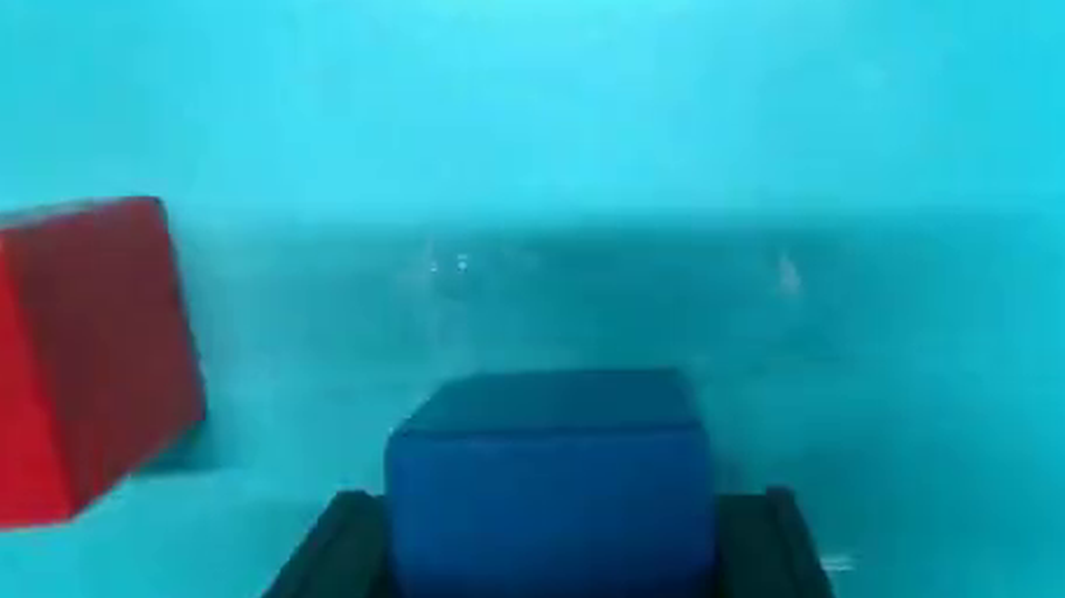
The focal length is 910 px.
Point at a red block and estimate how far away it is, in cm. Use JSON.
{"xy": [22, 365], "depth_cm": 13.8}
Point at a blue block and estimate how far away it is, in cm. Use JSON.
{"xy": [552, 550], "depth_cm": 12.2}
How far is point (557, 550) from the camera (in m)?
0.122
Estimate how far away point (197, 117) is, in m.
0.182
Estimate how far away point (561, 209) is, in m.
0.185
